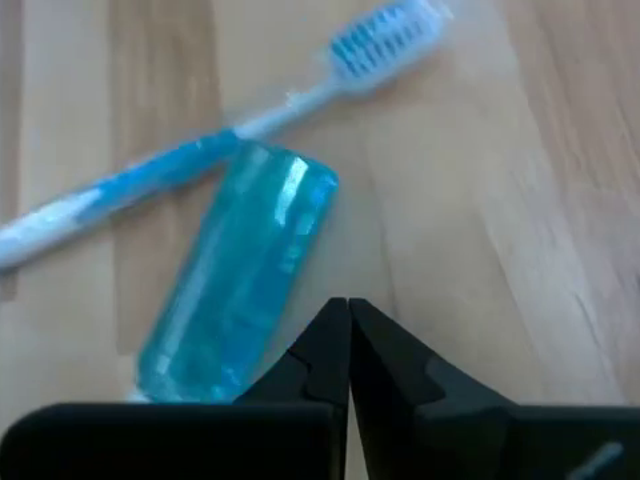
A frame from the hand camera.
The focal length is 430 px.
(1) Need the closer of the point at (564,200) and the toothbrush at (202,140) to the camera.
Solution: point at (564,200)
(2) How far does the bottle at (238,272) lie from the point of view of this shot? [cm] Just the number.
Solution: 10.5
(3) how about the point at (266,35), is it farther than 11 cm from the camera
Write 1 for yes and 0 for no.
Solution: 1
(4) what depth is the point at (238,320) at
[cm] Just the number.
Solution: 10.5
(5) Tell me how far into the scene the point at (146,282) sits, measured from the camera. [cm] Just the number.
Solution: 13.7
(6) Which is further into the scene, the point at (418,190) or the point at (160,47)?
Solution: point at (160,47)
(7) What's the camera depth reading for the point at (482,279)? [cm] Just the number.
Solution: 10.7
